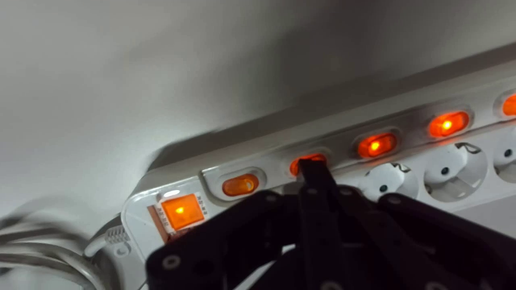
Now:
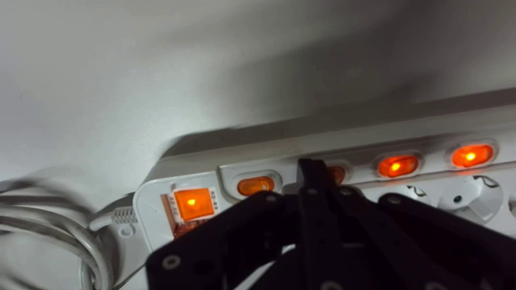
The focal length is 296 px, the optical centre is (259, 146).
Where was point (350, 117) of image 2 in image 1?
[330, 104]
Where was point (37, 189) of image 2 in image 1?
[25, 224]
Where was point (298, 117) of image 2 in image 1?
[277, 110]
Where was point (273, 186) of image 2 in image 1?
[258, 182]
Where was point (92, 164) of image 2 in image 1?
[77, 189]
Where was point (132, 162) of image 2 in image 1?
[118, 181]
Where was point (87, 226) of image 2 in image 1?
[82, 253]
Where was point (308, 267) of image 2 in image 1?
on the gripper
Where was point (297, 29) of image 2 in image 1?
[261, 23]
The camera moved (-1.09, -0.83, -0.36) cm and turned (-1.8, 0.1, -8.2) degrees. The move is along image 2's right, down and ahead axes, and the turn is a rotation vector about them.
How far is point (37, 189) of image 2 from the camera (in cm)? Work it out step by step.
Same point in image 1: (25, 224)
Lens distortion: small
With the camera's turn undone = (25, 224) rotated by (1.8, -0.1, 8.2) degrees = (18, 180)
Parallax in x = 18 - 37 = -19 px
Pixels from centre = 18 - 259 = -241 px
Depth = (focal length · move right - pixels from centre · move ahead) / parallax = (296 · (-1.09) - (-241) · (-0.36)) / (-19) = (-322.64 - 86.76) / (-19) = -409.4 / (-19) = 21.5 cm
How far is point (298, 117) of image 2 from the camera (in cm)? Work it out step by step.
Same point in image 1: (277, 110)
Lens distortion: small
With the camera's turn undone = (277, 110) rotated by (1.8, -0.1, 8.2) degrees = (282, 103)
Parallax in x = 282 - 298 = -16 px
Pixels from centre = 282 - 259 = 23 px
Depth = (focal length · move right - pixels from centre · move ahead) / parallax = (296 · (-1.09) - 23 · (-0.36)) / (-16) = (-322.64 - (-8.28)) / (-16) = -314.36 / (-16) = 19.6 cm
